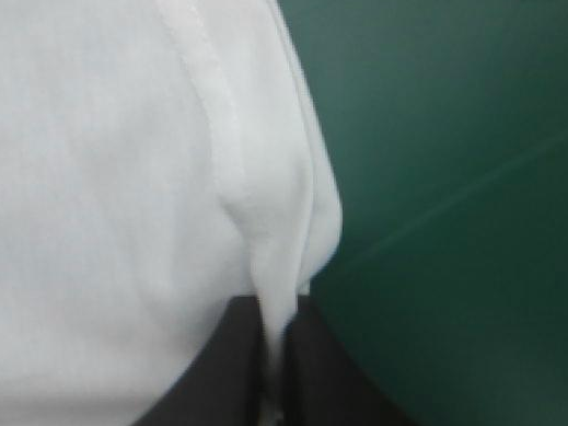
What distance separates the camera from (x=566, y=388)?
0.143 meters

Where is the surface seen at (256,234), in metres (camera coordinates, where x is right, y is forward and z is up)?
(-0.006, 0.118, -0.005)

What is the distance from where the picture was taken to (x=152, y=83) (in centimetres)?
11.4

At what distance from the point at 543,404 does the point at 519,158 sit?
0.211ft

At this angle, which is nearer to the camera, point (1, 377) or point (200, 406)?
point (200, 406)

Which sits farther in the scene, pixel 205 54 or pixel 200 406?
pixel 205 54

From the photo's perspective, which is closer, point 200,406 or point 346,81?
point 200,406

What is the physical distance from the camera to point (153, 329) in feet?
0.397

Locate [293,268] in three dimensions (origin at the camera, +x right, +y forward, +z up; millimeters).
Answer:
(2, 118, -12)

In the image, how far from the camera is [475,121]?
12.4 centimetres

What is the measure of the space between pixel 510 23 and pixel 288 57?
0.050 meters

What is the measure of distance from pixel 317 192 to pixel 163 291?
4.1 centimetres

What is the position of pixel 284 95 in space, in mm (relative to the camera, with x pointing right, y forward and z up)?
(0, 116, 25)

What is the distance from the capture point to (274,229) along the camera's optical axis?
0.119m

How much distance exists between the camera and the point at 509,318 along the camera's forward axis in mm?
136

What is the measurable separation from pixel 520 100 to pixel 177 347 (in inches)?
3.76

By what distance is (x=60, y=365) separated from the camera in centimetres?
11.9

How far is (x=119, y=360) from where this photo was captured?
0.395 ft

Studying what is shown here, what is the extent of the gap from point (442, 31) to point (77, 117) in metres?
0.081

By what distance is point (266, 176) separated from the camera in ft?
0.381
